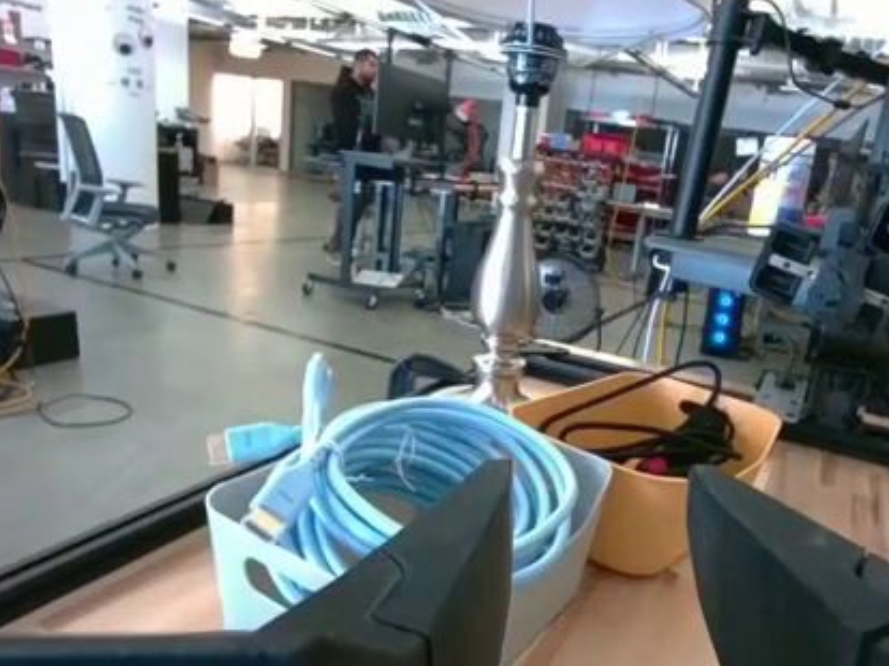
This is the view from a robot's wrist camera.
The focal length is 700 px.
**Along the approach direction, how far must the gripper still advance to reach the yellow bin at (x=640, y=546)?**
27.0 cm

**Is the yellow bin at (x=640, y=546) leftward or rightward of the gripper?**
right

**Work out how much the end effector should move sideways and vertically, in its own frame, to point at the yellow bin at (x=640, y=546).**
right: 5.2 cm and down: 19.2 cm

